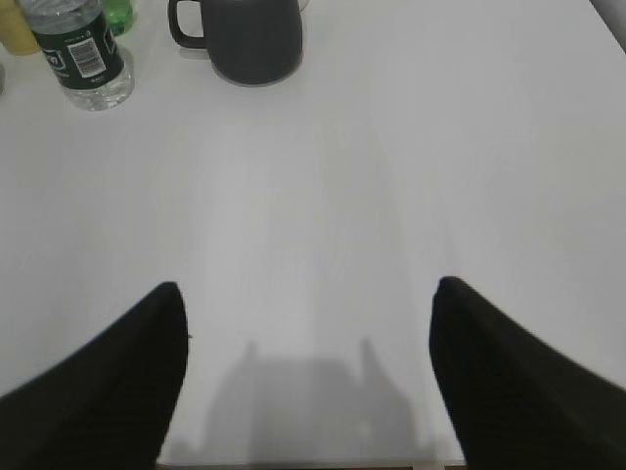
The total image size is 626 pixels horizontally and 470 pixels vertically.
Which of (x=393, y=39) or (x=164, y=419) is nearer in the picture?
(x=164, y=419)

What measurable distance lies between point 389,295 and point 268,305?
0.078 meters

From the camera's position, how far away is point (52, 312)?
1.013 ft

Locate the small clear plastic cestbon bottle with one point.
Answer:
(77, 54)

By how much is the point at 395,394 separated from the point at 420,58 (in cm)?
30.3

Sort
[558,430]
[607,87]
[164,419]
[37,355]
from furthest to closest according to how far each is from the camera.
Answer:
[607,87] > [37,355] > [164,419] > [558,430]

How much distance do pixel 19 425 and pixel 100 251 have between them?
0.954 ft

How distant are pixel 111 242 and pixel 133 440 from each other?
273mm

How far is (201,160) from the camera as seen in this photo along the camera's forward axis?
381 millimetres

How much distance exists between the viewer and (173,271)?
0.323 m

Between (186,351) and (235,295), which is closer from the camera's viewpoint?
(186,351)

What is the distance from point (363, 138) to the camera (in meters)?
0.387

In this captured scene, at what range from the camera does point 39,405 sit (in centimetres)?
7.0

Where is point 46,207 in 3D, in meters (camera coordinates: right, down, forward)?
(-0.200, -0.008, 0.360)

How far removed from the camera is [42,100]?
430mm

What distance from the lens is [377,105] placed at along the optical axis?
1.341 feet

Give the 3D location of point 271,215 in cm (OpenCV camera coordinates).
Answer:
(-3.2, -0.1, 34.6)

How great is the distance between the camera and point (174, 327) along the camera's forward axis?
11.1cm
